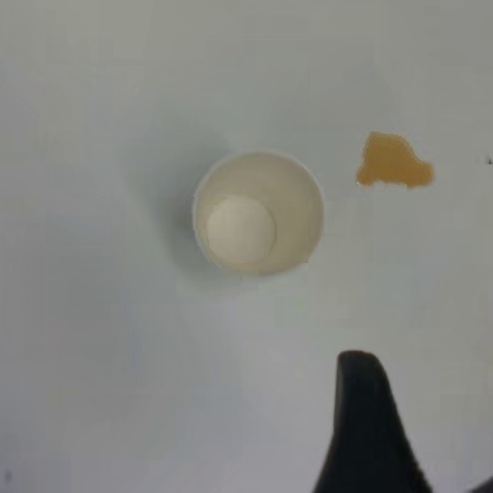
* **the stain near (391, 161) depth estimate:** 56 cm
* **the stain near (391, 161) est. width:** 6 cm
